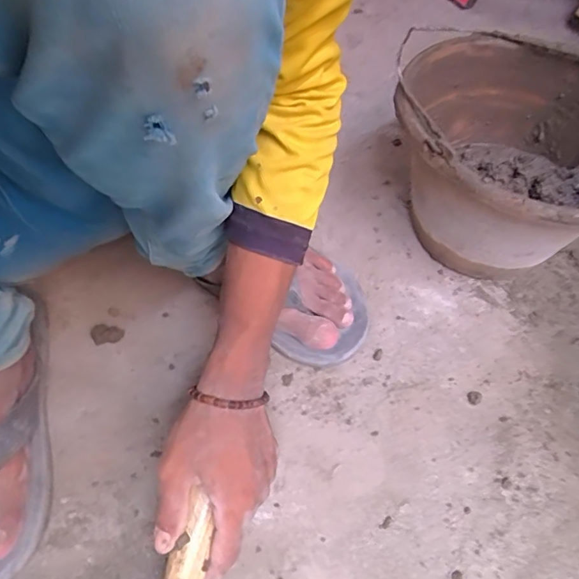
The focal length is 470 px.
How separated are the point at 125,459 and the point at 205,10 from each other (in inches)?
15.13

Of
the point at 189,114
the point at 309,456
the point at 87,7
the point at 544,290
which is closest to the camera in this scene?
the point at 87,7

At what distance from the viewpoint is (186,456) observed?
33.2 centimetres

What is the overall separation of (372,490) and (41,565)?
268 mm

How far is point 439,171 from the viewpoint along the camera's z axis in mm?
380

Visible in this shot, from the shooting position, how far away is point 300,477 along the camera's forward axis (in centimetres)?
40.6

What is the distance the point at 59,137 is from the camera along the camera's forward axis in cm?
21.4

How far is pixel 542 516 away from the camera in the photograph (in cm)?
37.6

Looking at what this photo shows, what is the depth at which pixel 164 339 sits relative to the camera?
0.48 m

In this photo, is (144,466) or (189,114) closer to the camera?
(189,114)

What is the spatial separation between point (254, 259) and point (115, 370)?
21.9 centimetres

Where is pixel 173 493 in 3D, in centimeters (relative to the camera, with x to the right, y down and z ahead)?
(-7.9, 14.1, 33.3)

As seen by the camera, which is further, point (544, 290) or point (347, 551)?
point (544, 290)

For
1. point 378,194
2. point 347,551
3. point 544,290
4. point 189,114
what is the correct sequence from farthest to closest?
1. point 378,194
2. point 544,290
3. point 347,551
4. point 189,114

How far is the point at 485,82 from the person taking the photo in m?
0.49

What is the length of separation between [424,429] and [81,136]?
35.8cm

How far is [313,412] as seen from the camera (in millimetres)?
436

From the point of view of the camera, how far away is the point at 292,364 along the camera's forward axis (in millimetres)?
461

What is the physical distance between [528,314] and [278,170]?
31.3 cm

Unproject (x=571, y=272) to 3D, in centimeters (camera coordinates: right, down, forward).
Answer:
(30.9, -1.9, 49.8)

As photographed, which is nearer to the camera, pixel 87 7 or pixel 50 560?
pixel 87 7

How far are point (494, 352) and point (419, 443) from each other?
0.12 metres

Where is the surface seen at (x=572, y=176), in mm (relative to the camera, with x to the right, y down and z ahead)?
(296, -118, 474)
